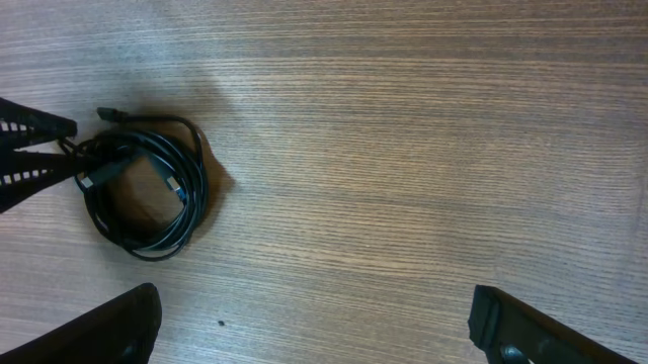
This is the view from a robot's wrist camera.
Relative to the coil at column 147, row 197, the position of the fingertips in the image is lower.
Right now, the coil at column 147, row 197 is 23 centimetres from the gripper tips.
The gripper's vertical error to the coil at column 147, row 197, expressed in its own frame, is 5 centimetres down.
